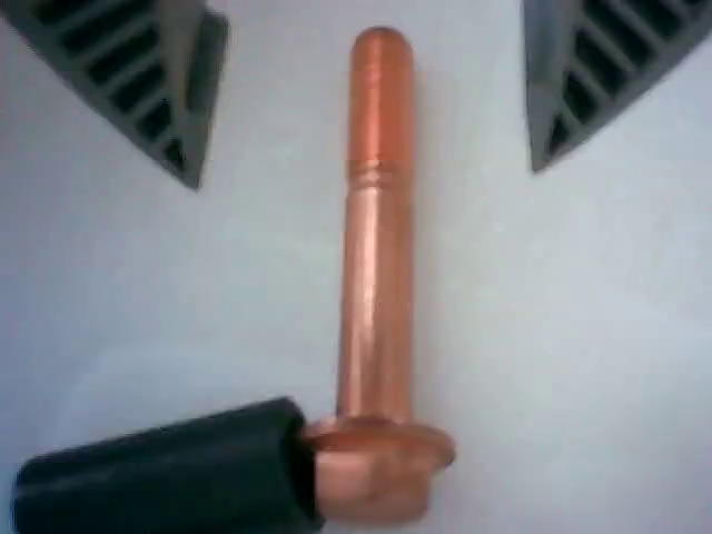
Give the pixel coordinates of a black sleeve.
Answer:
(168,478)

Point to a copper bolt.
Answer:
[376, 278]

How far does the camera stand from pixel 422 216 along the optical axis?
0.168 meters
